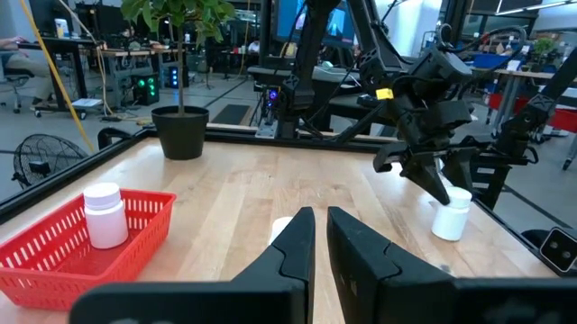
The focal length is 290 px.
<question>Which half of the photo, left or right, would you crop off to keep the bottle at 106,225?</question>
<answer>Right.</answer>
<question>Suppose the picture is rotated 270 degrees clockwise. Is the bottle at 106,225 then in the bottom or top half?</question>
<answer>Bottom.</answer>
